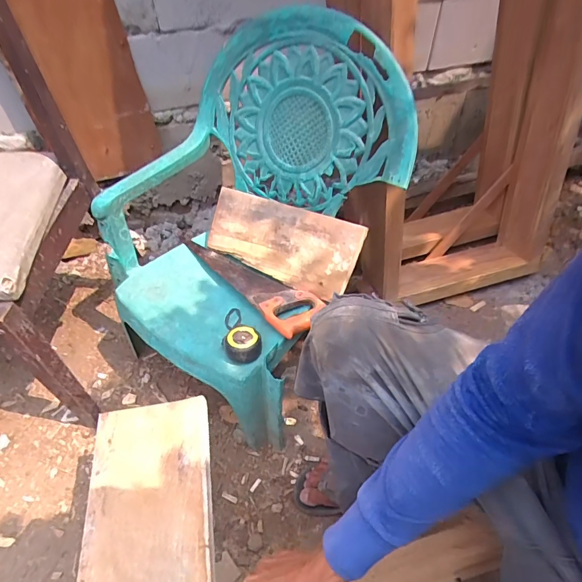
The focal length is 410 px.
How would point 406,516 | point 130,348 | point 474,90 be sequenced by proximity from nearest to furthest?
point 406,516 → point 130,348 → point 474,90

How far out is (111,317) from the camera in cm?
112.3

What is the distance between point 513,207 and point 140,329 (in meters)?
1.022

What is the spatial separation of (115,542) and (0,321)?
15.07 inches

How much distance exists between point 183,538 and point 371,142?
71.6 centimetres

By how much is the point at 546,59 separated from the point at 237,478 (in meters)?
1.109

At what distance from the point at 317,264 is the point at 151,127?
0.637m

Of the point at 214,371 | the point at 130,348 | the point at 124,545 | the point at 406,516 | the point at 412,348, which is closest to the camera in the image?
the point at 406,516

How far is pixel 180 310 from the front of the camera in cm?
86.7

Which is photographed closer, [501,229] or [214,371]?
[214,371]

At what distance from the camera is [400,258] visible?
47.29 inches

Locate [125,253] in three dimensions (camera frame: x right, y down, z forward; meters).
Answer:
(-0.361, -0.081, 0.885)

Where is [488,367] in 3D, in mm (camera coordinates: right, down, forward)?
(176, 68, 362)

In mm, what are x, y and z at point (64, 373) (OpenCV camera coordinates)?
(-450, 164, 811)

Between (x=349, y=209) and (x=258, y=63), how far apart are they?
405mm

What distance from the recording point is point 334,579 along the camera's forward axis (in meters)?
0.397

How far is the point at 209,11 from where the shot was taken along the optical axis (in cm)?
106.5

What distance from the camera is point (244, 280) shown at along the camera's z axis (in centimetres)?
89.1

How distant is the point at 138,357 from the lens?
103.8 centimetres

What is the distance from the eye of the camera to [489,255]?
1146mm

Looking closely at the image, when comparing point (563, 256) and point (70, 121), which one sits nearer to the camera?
point (70, 121)

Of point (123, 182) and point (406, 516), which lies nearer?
point (406, 516)

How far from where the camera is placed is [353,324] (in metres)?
0.506
